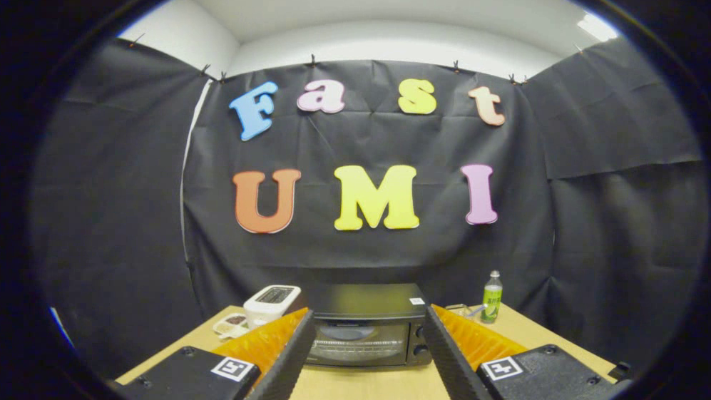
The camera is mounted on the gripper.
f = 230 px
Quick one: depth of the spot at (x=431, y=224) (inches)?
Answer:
Estimated at 35.7 inches.
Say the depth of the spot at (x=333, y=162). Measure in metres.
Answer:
The camera is 0.983 metres from the spot at (x=333, y=162).
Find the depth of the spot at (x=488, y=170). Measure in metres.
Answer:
0.934 metres or so.
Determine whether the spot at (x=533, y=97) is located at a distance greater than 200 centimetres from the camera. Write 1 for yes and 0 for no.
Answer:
0
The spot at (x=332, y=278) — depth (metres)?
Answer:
Approximately 0.862 metres.
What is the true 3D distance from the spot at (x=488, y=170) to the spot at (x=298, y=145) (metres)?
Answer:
Looks like 0.883 metres.
